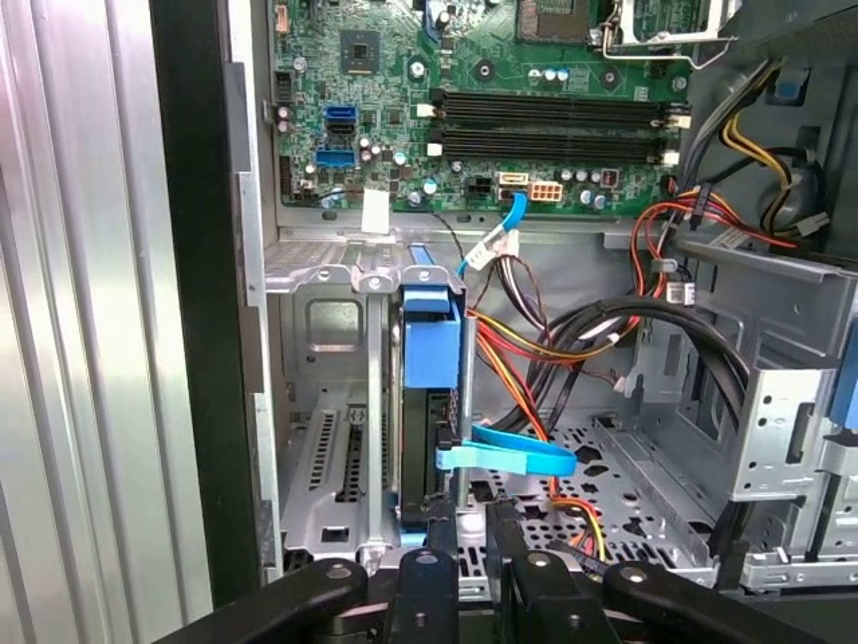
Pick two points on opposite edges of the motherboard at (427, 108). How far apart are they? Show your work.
Actual size: about 24.4 cm
Edge pixels: (274, 108), (687, 108)
Size in pixels = 687 - 274 = 413 px
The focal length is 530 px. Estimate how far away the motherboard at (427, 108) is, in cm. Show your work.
Distance = focal length * actual size / size in pixels = 530 * 24.4 / 413 = 31.3 cm
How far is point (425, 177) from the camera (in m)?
0.33
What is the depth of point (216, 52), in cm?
15.7
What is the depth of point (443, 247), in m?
0.35
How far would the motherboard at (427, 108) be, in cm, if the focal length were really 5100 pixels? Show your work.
Distance = focal length * actual size / size in pixels = 5100 * 24.4 / 413 = 301.3 cm
